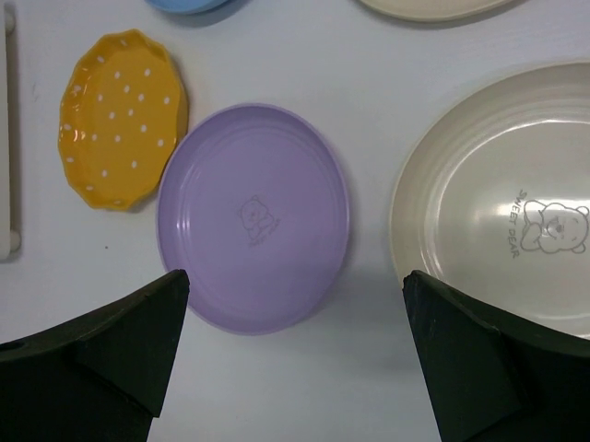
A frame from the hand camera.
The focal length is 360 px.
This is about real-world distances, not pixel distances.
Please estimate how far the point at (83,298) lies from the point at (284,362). roughly 28.2 centimetres
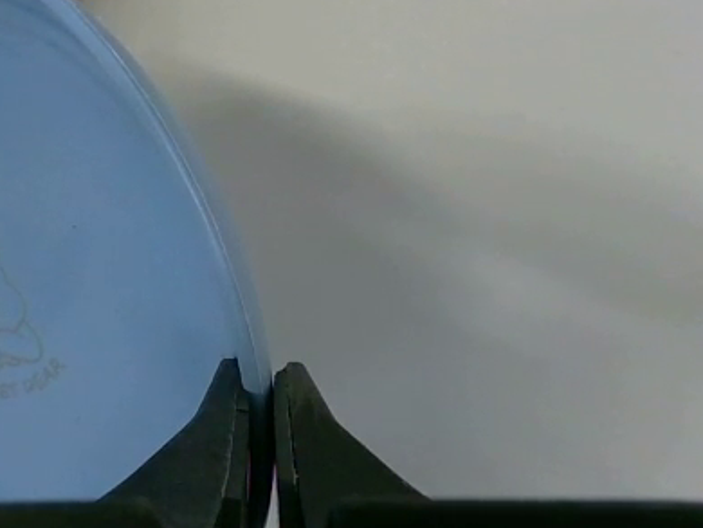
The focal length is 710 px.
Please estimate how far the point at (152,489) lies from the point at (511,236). roughly 19.9 centimetres
